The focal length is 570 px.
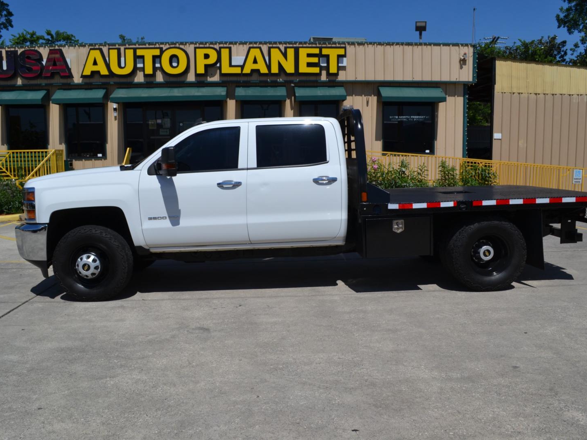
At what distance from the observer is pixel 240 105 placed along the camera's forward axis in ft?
58.7

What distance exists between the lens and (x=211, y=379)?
4384 mm

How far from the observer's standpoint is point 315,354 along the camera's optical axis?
487 centimetres

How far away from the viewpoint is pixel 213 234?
21.9 ft

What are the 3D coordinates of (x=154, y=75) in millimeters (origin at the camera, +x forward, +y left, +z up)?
(17610, 4257, 4434)

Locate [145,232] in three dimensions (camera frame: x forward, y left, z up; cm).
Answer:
(667, 172, -14)

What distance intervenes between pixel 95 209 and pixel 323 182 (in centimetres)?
268

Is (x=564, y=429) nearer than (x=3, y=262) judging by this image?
Yes

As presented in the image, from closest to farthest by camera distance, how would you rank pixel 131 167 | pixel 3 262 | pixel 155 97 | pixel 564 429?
pixel 564 429
pixel 131 167
pixel 3 262
pixel 155 97

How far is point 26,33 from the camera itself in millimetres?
42441

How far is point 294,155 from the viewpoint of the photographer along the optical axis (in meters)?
6.74

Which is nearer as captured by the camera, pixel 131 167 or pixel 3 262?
pixel 131 167

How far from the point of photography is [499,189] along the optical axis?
8.31m

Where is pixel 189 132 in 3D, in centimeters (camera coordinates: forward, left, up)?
(672, 121, 102)

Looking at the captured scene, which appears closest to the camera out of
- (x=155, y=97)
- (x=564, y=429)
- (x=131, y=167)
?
(x=564, y=429)

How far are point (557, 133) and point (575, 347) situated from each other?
612 inches

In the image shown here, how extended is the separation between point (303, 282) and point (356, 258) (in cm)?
173

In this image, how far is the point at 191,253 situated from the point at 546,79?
51.3ft

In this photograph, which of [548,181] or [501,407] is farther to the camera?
[548,181]

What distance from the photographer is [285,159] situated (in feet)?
22.1

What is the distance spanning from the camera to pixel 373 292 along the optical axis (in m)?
6.99

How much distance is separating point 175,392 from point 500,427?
2.23 m

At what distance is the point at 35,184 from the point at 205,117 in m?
11.5
